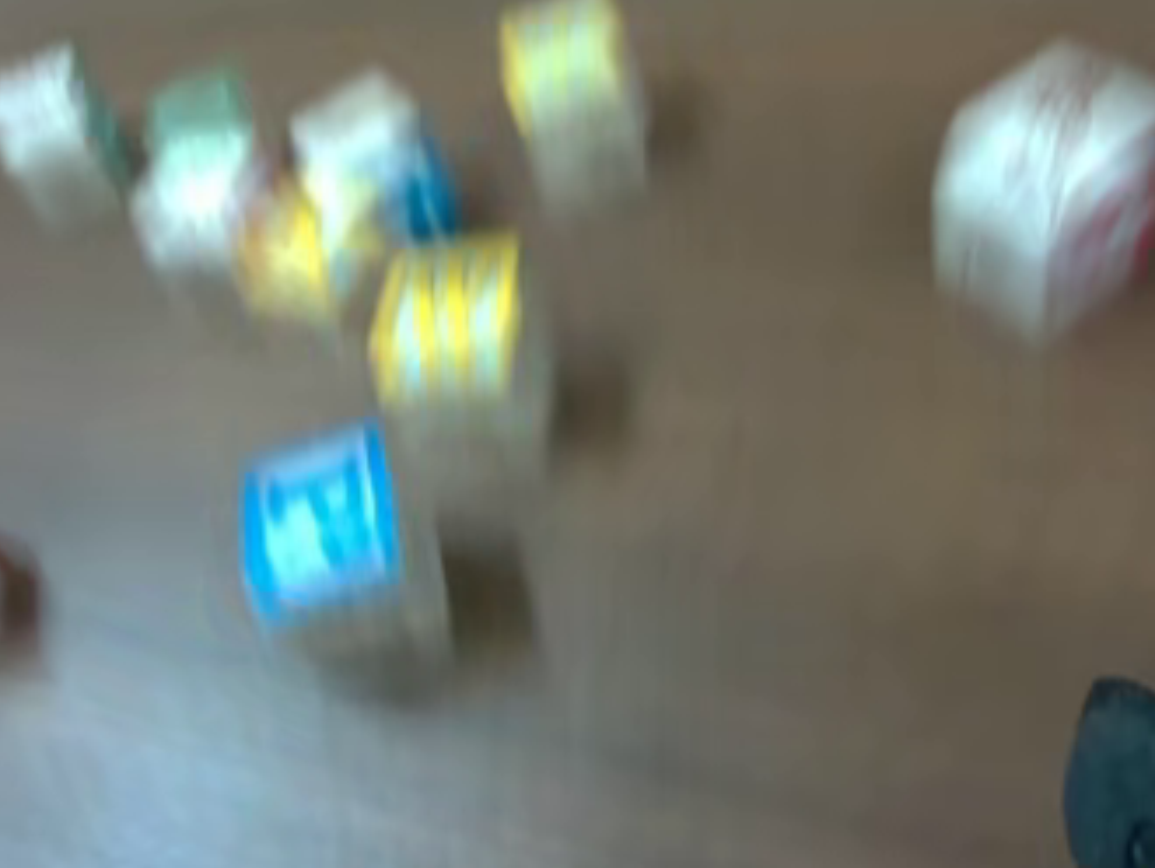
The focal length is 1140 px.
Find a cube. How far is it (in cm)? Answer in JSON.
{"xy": [1058, 145], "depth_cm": 21.3}
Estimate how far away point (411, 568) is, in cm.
20.4
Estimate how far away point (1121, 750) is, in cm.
8.7
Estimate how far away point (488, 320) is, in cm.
22.8
